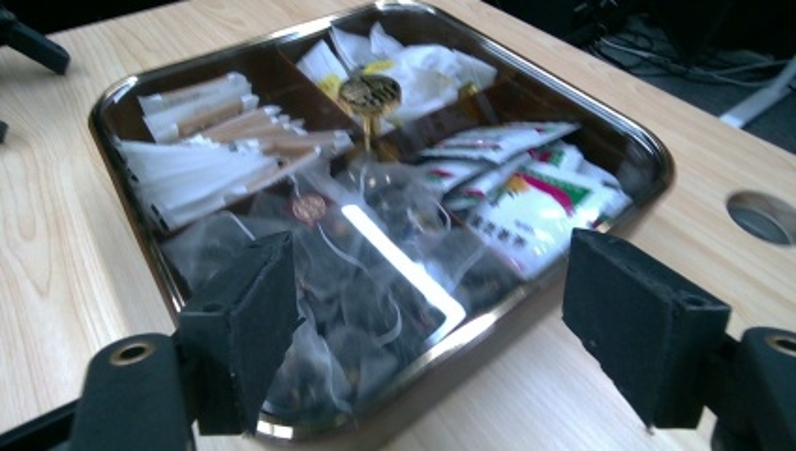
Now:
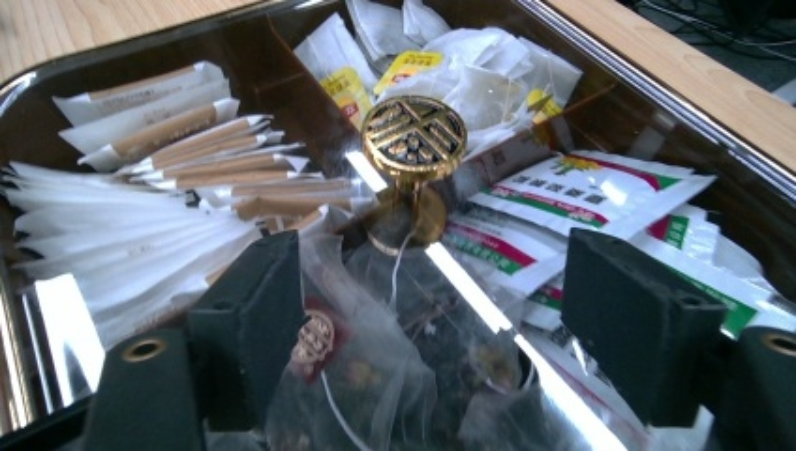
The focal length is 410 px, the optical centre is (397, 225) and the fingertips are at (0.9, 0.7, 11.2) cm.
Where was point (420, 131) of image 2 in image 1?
[374, 91]
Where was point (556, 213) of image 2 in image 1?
[473, 150]
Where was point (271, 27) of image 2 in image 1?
[278, 51]
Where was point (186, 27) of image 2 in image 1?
[221, 53]
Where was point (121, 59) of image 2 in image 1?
[177, 74]
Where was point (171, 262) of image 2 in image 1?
[221, 180]
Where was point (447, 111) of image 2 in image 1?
[391, 80]
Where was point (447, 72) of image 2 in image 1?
[399, 71]
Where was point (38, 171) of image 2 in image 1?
[131, 142]
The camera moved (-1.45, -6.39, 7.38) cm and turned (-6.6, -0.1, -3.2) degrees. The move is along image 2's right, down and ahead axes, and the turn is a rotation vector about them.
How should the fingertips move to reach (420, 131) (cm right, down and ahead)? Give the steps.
Match in image 1: (374, 91)
Lens distortion: small
Without the rotation = (374, 91) rotated by (6.6, 0.1, 3.2) degrees = (383, 35)
Shift in y = 35 - 131 = -96 px
Pixels from centre = 35 - 225 = -190 px
Depth = (focal length × move down - pixels from centre × move ahead) / shift = (410 × (-6.39) - (-190) × 7.38) / (-96) = (-2619.9 - (-1402.2)) / (-96) = -1217.7 / (-96) = 12.7 cm
Right of the camera = (x - centre x) × depth / focal length = (420 - 397) × 12.7 / 410 = 0.7 cm
Down from the camera = (y - centre y) × depth / focal length = (131 - 225) × 12.7 / 410 = -2.9 cm
Offset = (right, down, depth) - fingertips = (0.7, -2.9, 12.7) - (0.9, 0.7, 11.2) = (-0.2, -3.6, 1.5) cm
If I closed now, would that point be between the fingertips? no
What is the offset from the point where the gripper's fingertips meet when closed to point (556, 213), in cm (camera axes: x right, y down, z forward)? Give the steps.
Match in image 1: (473, 150)
Lens distortion: small
Without the rotation = (473, 150) rotated by (6.6, 0.1, 3.2) degrees = (481, 104)
Shift in y = 104 - 213 = -109 px
Pixels from centre = 104 - 225 = -121 px
Depth = (focal length × move down - pixels from centre × move ahead) / shift = (410 × (-6.39) - (-121) × 7.38) / (-109) = (-2619.9 - (-892.98)) / (-109) = -1726.92 / (-109) = 15.8 cm
Right of the camera = (x - centre x) × depth / focal length = (556 - 397) × 15.8 / 410 = 6.1 cm
Down from the camera = (y - centre y) × depth / focal length = (213 - 225) × 15.8 / 410 = -0.5 cm
Offset = (right, down, depth) - fingertips = (6.1, -0.5, 15.8) - (0.9, 0.7, 11.2) = (5.2, -1.2, 4.6) cm
If I closed now, would that point be between the fingertips? no
